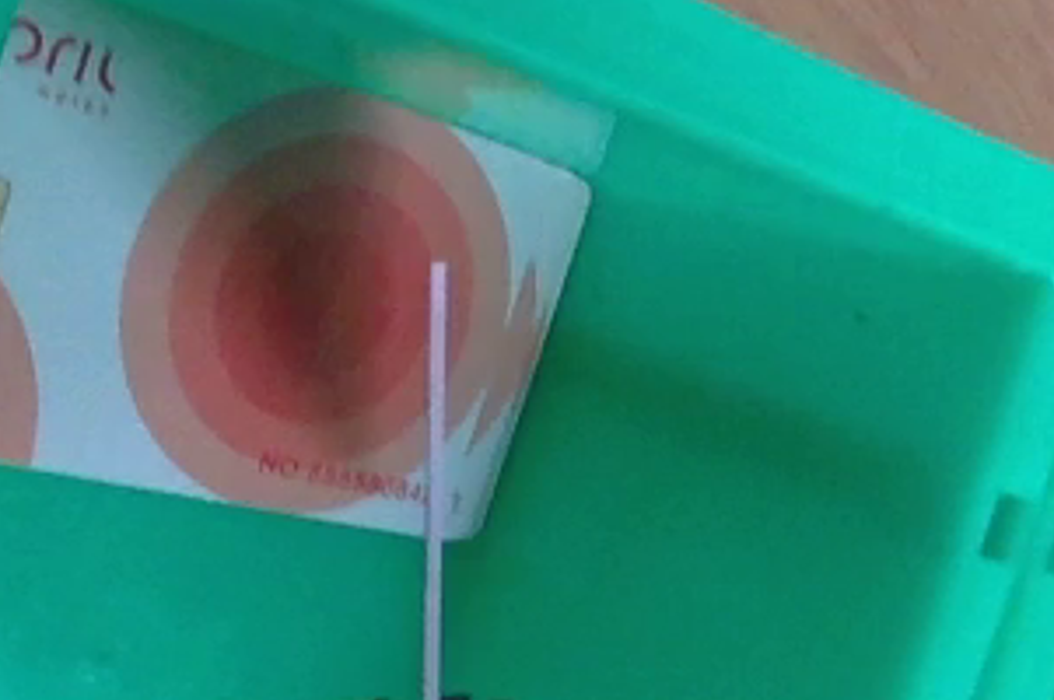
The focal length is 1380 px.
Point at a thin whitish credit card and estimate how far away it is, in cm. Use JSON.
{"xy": [176, 302], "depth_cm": 16.4}
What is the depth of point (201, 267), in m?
0.165
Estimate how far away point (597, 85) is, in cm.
10.2
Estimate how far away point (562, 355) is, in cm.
19.2
